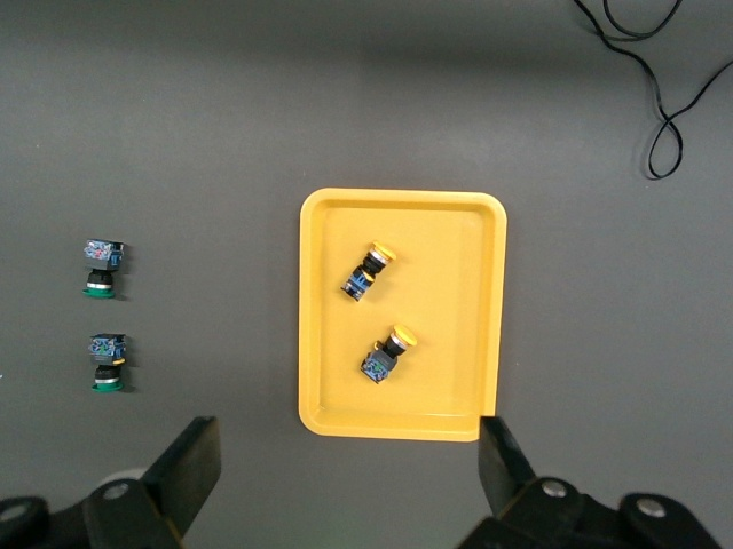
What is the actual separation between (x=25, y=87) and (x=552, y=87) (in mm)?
713

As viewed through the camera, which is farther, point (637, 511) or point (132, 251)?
point (132, 251)

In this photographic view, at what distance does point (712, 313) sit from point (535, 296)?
24.1 centimetres

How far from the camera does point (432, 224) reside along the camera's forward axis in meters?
0.597

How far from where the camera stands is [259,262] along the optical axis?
24.26 inches

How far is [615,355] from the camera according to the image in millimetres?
607

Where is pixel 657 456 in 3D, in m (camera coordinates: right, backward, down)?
(0.407, -0.620, 0.256)

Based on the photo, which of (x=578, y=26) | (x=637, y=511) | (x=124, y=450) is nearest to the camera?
(x=637, y=511)

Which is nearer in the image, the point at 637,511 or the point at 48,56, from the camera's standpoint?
the point at 637,511

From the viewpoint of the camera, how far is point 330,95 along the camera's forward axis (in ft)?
1.929

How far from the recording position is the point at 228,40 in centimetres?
58.7

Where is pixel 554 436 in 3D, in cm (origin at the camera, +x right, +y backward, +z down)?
(26.2, -62.3, 22.7)

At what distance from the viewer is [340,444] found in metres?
0.639

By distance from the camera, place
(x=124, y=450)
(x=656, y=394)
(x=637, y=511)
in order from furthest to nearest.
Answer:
(x=124, y=450)
(x=656, y=394)
(x=637, y=511)

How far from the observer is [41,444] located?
25.99 inches

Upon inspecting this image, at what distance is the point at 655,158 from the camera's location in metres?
0.578

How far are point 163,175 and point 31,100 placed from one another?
0.210 metres

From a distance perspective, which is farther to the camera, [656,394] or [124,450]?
[124,450]

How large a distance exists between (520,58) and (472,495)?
1.993 feet

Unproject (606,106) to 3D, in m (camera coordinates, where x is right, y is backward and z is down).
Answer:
(0.309, -0.574, -0.222)

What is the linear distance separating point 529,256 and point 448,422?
254 millimetres

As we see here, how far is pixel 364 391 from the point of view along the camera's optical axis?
625 millimetres

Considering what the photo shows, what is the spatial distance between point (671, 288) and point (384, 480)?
1.579ft
